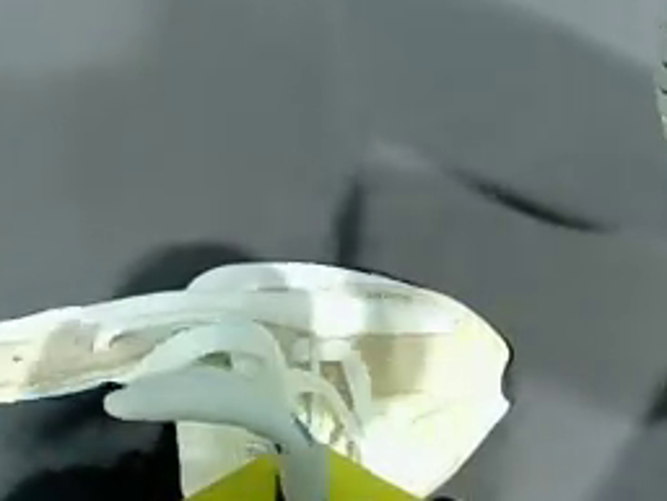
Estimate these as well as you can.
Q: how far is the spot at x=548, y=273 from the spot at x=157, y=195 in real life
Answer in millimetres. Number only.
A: 190
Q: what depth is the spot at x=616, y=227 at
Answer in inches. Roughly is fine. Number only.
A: 11
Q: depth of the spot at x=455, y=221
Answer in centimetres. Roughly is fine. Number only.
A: 25
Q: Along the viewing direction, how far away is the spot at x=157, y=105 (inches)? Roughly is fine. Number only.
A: 8
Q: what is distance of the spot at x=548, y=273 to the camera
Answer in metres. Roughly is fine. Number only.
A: 0.26
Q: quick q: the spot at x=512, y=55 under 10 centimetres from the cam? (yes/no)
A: No.
